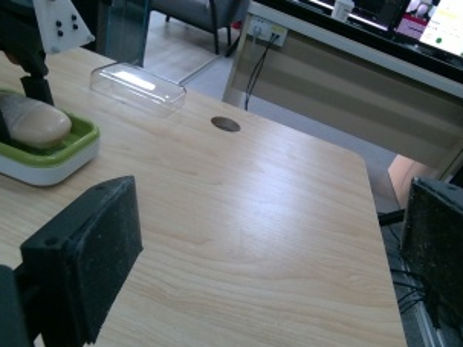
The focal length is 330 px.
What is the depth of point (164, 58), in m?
2.496
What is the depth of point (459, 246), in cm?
7.8
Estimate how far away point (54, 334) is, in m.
0.066
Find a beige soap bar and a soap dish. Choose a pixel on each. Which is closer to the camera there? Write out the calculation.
Beige soap bar: pixel (38, 124), depth ≈ 30.4 cm
Soap dish: pixel (119, 80), depth ≈ 48.5 cm
Comparison: 30.4 < 48.5
Closer: beige soap bar
